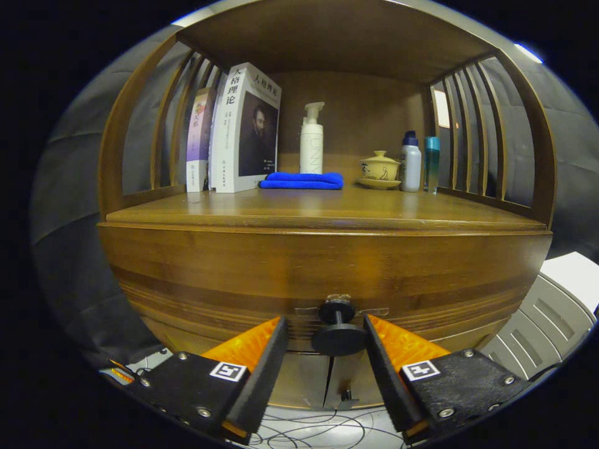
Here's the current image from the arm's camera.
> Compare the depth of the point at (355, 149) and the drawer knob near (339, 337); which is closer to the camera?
drawer knob near (339, 337)
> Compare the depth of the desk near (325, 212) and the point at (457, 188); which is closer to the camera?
desk near (325, 212)
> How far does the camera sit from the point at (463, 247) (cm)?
12.0
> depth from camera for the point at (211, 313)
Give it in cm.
15.7
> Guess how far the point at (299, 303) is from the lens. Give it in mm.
144
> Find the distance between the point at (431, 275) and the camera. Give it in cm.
12.9
